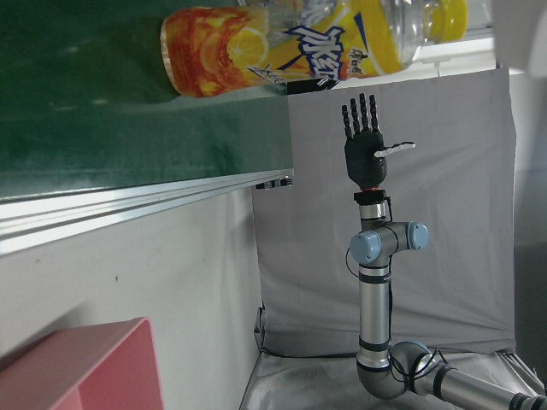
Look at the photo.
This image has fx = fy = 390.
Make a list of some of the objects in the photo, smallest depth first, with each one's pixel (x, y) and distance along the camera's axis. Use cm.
green chalkboard: [88, 102]; 19.3 cm
pink plastic box: [111, 366]; 46.1 cm
gray curtain: [457, 292]; 143.4 cm

